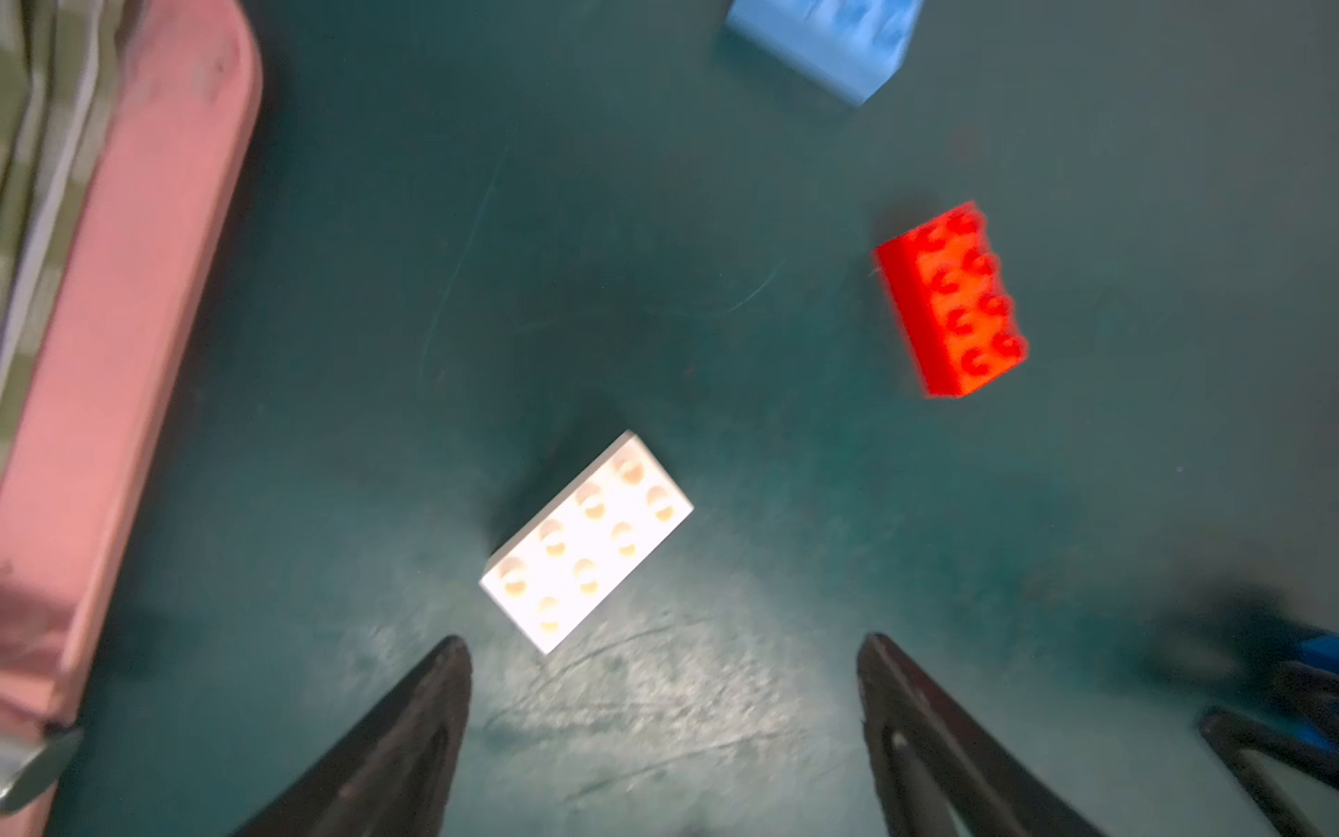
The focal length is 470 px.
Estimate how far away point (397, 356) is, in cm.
15.2
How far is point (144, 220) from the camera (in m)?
0.132
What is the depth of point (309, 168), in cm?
14.7
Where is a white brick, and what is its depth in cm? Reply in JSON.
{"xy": [588, 539], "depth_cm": 14.9}
